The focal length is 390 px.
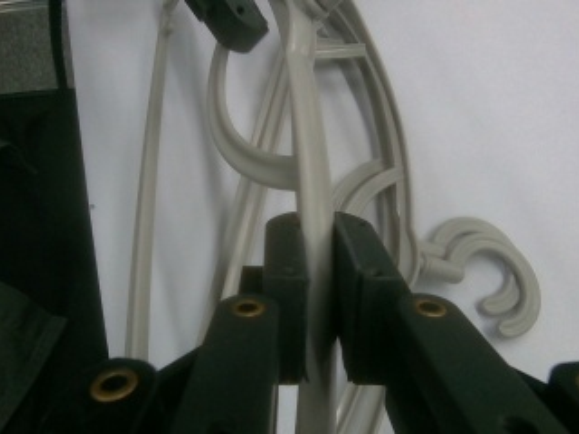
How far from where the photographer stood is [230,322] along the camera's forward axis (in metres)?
0.066

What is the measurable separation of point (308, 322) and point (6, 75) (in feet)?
3.957

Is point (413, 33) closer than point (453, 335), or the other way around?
point (453, 335)

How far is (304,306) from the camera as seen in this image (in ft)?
0.249

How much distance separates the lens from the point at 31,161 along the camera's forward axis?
0.315m

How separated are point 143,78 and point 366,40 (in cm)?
16.5

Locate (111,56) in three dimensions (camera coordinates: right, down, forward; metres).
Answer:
(-0.131, -0.118, 0.284)

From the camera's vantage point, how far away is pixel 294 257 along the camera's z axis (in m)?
0.083

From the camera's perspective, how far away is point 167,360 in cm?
20.9

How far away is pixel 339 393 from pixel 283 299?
0.527 feet

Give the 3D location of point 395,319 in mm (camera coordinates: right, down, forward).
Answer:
(19, 18, 71)

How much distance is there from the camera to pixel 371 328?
76 millimetres

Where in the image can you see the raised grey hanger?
[306,127]

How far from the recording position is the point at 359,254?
83 millimetres

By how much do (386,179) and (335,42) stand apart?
120 mm

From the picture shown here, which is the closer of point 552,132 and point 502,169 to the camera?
point 502,169

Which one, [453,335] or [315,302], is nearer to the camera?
[453,335]

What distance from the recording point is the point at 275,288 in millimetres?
75
